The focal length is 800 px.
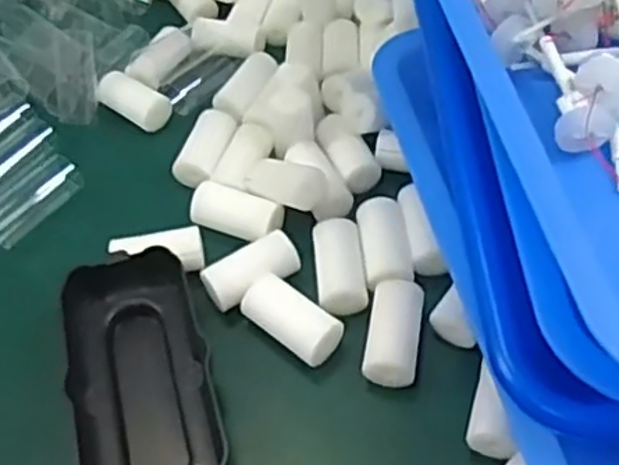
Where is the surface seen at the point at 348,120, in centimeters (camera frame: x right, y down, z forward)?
(1.9, -5.5, 39.2)

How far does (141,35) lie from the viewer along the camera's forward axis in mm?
473

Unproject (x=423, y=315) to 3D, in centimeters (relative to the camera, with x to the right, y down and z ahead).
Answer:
(4.7, 3.4, 33.4)

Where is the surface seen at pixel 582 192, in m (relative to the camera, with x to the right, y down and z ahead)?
(0.098, -0.014, 0.289)

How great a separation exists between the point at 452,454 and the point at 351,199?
125mm

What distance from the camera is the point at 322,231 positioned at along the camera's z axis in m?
0.359

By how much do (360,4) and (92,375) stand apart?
0.805 feet

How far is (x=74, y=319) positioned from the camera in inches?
13.00

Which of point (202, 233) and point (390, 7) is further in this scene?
point (390, 7)

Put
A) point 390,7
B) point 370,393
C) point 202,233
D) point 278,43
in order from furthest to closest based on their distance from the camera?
point 278,43 > point 390,7 > point 202,233 > point 370,393

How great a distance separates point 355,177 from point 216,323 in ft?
0.317

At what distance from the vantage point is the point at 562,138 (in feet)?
0.955

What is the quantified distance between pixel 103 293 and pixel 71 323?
0.074 ft

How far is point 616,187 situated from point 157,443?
198 millimetres

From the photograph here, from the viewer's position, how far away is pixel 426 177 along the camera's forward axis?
12.48 inches

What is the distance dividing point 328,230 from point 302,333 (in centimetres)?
5.5

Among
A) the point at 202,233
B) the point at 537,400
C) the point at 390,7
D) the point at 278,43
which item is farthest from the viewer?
the point at 278,43

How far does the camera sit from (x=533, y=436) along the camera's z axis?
25.0 cm

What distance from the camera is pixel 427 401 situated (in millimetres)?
323

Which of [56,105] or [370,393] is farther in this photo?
[56,105]

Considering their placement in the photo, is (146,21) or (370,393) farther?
(146,21)

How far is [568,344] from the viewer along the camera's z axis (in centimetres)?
25.9

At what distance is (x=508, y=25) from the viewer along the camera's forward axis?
313 millimetres
